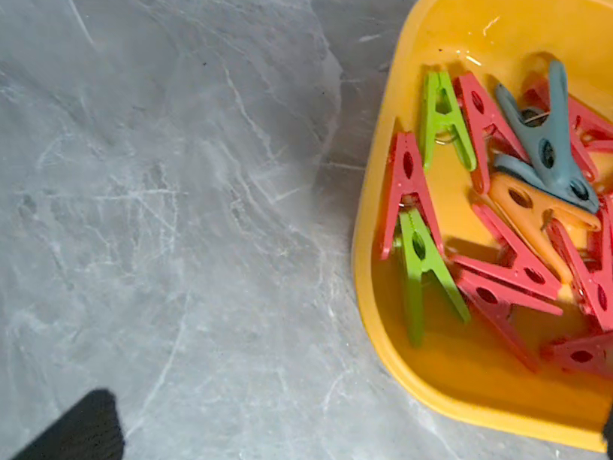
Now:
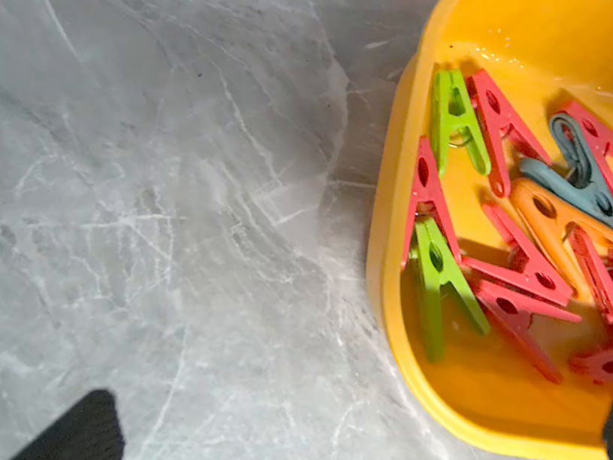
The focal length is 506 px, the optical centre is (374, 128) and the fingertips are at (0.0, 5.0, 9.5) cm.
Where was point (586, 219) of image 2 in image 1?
[561, 205]
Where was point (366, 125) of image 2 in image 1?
[358, 111]
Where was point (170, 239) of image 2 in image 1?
[175, 212]
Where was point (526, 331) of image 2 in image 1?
[505, 320]
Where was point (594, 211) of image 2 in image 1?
[569, 196]
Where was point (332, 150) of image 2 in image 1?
[326, 134]
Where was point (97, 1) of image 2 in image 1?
out of view
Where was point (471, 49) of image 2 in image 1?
[458, 52]
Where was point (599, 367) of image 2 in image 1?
[567, 355]
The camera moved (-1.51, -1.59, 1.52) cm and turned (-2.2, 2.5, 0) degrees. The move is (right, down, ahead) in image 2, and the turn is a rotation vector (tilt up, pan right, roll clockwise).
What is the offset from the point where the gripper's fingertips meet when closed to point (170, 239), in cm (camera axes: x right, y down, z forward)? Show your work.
Same point in image 1: (175, 212)
Lens distortion: small
Without the rotation = (175, 212) rotated by (2.2, -2.5, 0) degrees = (150, 194)
Parallax in y = 194 − 239 = -45 px
Pixels from centre = 194 − 128 = 66 px
Depth = (focal length × move down − pixels from centre × move ahead) ÷ parallax = (506 × (-1.59) − 66 × 1.52) ÷ (-45) = (-804.54 − 100.32) ÷ (-45) = -904.86 ÷ (-45) = 20.1 cm
Right of the camera ≈ -8.1 cm
Down from the camera ≈ 4.1 cm
From the fingertips = (right, down, depth) − fingertips = (-8.1, 4.1, 20.1) − (0.0, 5.0, 9.5) = (-8.1, -0.9, 10.6) cm
Would closing now pinch that exact spot? no
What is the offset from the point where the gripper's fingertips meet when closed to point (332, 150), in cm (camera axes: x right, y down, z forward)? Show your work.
Same point in image 1: (326, 134)
Lens distortion: small
Without the rotation = (326, 134) rotated by (2.2, -2.5, 0) degrees = (304, 115)
Parallax in y = 115 − 150 = -35 px
Pixels from centre = 115 − 128 = -13 px
Depth = (focal length × move down − pixels from centre × move ahead) ÷ parallax = (506 × (-1.59) − (-13) × 1.52) ÷ (-35) = (-804.54 − (-19.76)) ÷ (-35) = -784.78 ÷ (-35) = 22.4 cm
Right of the camera = (x − centre x) × depth ÷ focal length = (332 − 374) × 22.4 ÷ 506 = -1.9 cm
Down from the camera = (y − centre y) × depth ÷ focal length = (150 − 128) × 22.4 ÷ 506 = 1.0 cm
From the fingertips = (right, down, depth) − fingertips = (-1.9, 1.0, 22.4) − (0.0, 5.0, 9.5) = (-1.9, -4.0, 12.9) cm
Would closing now pinch that exact spot? no
